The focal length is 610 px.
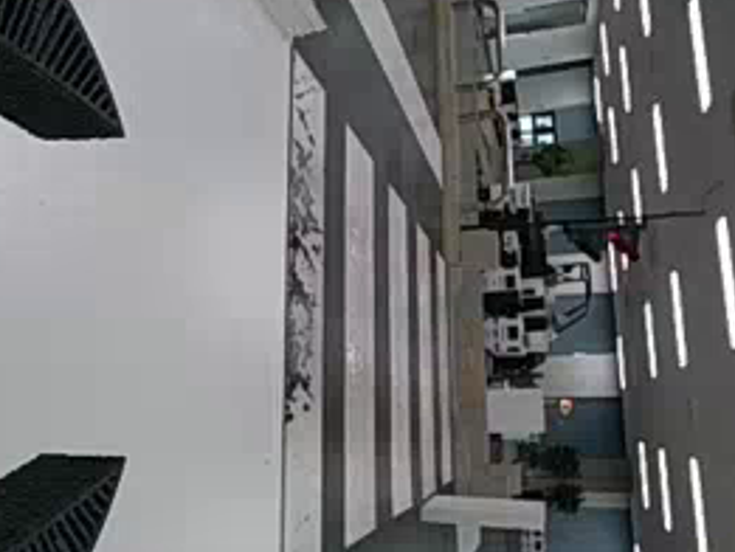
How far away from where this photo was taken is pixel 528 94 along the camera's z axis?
45.972 feet

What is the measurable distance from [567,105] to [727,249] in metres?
8.74

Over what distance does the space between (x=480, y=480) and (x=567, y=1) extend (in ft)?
33.71

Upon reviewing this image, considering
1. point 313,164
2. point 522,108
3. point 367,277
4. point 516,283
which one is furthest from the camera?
point 522,108

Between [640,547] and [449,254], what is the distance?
8895 mm

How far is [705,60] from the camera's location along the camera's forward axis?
20.517 ft

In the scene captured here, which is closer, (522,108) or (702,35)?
(702,35)

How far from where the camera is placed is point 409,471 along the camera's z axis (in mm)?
4359

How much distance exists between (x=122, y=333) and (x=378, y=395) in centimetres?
337.3

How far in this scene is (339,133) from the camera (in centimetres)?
329.3

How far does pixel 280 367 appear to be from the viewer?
1.937 ft

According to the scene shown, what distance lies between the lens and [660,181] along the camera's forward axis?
852.4 cm

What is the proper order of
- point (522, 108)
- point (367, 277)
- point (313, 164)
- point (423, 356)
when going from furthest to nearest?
1. point (522, 108)
2. point (423, 356)
3. point (367, 277)
4. point (313, 164)

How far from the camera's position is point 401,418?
13.837ft

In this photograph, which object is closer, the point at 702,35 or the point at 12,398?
the point at 12,398

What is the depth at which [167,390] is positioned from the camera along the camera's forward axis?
41.6 cm

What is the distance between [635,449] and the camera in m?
12.43

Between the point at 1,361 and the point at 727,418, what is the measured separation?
23.381ft

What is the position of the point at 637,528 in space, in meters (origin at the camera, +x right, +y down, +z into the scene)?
(5.430, 5.089, 12.358)

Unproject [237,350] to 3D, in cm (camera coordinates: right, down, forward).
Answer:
(-11.1, 6.4, 51.8)

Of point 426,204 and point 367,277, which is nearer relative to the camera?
point 367,277

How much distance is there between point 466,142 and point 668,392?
4.72 m

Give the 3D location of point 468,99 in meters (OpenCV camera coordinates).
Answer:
(1.199, -2.106, 7.433)
